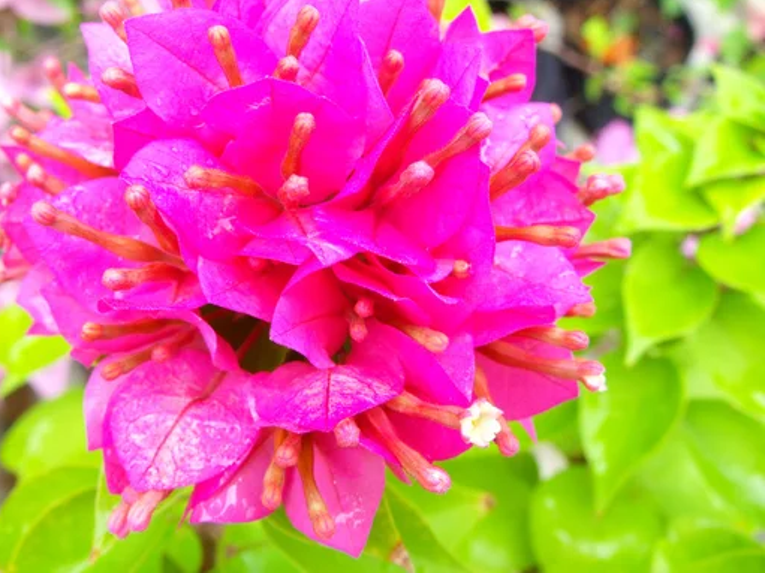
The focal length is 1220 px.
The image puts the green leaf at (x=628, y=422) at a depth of 274 millimetres.
